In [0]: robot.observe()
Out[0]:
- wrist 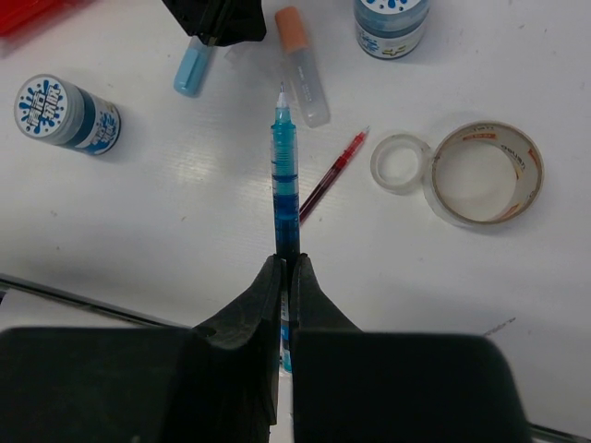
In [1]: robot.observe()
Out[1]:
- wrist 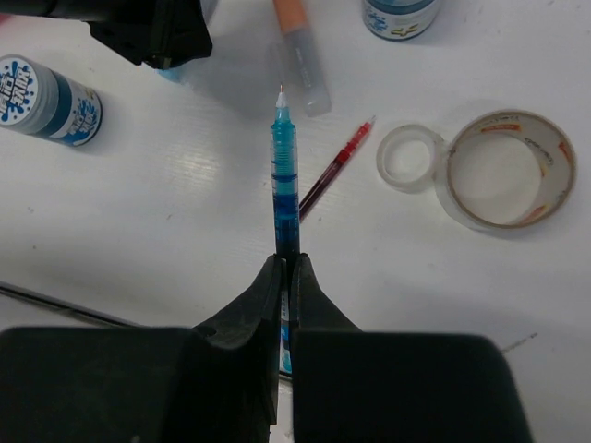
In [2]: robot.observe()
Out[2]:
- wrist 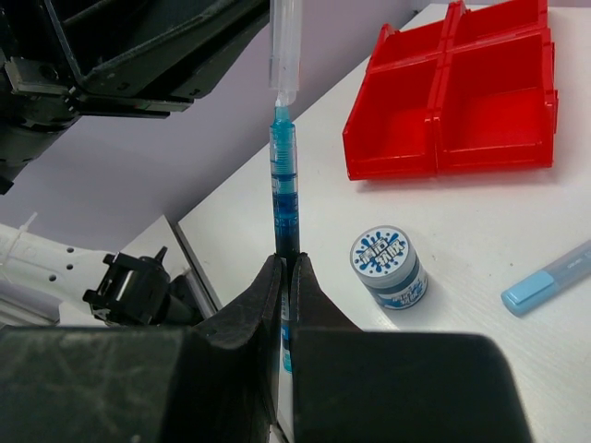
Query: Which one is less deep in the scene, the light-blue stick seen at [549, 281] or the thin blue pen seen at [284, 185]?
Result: thin blue pen
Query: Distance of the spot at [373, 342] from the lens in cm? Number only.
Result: 3.3
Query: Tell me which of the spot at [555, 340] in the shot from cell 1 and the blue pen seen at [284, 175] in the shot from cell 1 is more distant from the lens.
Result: spot at [555, 340] in the shot from cell 1
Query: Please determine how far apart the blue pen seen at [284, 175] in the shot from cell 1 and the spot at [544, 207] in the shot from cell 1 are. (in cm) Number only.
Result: 22.5
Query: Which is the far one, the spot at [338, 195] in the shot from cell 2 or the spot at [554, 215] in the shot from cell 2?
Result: spot at [338, 195] in the shot from cell 2
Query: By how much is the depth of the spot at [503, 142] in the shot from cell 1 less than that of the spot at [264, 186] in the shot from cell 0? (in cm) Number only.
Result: 7.9
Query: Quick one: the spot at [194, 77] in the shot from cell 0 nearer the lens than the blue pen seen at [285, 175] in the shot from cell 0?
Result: no
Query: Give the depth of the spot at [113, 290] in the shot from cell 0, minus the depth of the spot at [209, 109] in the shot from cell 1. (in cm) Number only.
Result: 5.2
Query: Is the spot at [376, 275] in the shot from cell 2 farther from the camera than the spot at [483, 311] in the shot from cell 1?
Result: yes
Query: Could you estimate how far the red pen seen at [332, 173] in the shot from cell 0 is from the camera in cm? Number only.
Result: 35.0
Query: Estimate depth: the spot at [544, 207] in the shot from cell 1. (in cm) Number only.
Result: 26.1
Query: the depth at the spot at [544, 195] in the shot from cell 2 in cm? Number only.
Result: 39.0
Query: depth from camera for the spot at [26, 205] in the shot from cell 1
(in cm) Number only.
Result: 38.0
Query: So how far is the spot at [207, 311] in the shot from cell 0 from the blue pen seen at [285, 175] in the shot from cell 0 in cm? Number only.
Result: 28.2
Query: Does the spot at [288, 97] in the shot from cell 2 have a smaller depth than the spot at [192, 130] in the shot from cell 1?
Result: yes
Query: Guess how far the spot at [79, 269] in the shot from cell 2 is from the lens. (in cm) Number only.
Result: 39.6
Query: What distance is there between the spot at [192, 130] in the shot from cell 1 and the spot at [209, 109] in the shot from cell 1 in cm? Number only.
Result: 2.6
